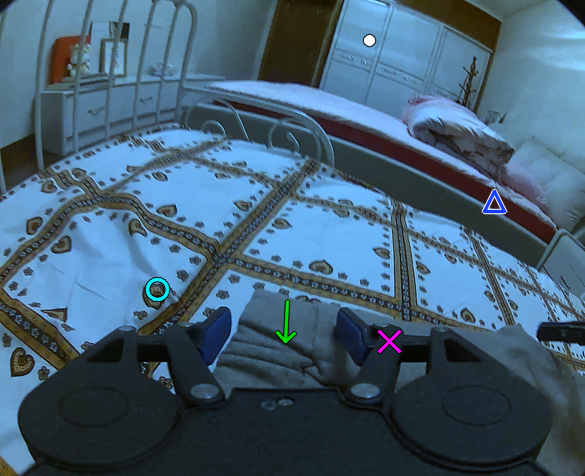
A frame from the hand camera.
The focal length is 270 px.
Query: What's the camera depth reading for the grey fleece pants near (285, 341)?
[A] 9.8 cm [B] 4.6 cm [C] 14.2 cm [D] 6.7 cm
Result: [C] 14.2 cm
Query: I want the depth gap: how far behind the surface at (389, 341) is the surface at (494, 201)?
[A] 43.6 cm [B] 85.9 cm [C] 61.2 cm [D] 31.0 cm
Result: [B] 85.9 cm
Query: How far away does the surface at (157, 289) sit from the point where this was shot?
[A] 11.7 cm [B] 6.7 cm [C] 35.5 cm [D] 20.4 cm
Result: [D] 20.4 cm
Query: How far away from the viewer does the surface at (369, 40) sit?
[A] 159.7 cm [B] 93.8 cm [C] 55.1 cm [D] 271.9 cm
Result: [D] 271.9 cm
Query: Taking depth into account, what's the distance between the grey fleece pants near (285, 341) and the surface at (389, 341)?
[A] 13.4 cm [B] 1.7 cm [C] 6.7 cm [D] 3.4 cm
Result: [C] 6.7 cm
